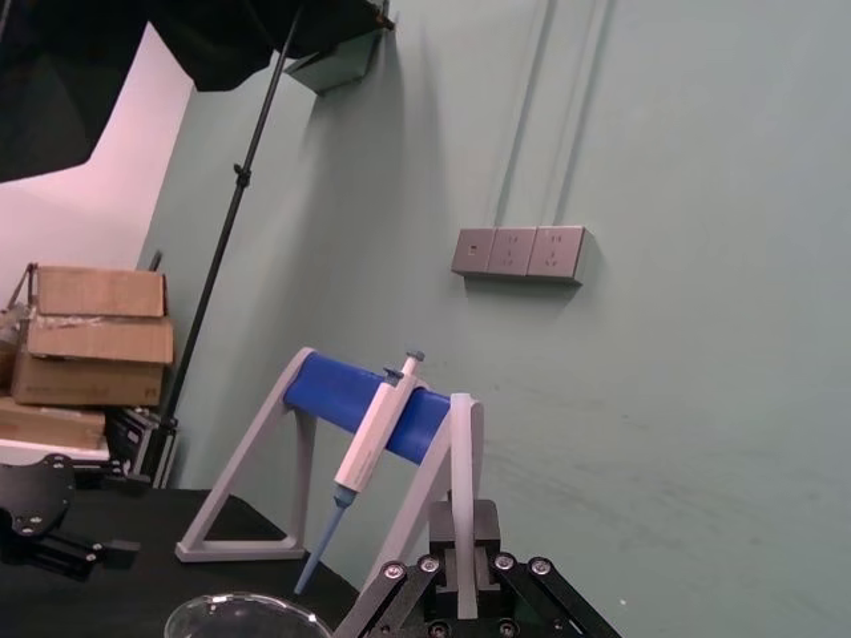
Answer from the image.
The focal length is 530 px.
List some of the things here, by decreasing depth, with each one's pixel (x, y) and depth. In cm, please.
1. cardboard box: [7, 352], 179.9 cm
2. cardboard box: [91, 336], 166.2 cm
3. cardboard box: [80, 429], 161.1 cm
4. black umbrella softbox: [65, 64], 111.7 cm
5. grey wall socket: [555, 254], 85.5 cm
6. white pipette: [383, 412], 49.7 cm
7. blue and white rack: [442, 435], 46.4 cm

